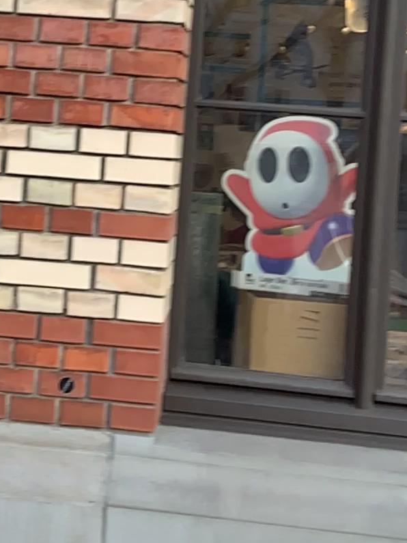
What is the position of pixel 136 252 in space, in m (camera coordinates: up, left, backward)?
(0.05, 0.17, -2.79)

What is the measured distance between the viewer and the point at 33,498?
9.19 feet

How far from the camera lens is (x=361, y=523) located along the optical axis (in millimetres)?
2768

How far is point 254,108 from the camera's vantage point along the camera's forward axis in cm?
302

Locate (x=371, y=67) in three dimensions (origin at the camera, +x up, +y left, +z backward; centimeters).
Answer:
(55, -46, -296)

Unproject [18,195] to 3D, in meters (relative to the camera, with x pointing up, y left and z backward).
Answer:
(0.19, 0.48, -2.79)

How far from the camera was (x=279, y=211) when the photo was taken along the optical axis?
3205 mm

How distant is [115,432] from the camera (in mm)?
2861

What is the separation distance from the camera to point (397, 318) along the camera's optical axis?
306 cm

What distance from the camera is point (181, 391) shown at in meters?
3.05

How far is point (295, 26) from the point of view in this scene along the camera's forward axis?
9.79 feet

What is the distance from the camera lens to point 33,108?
2759mm
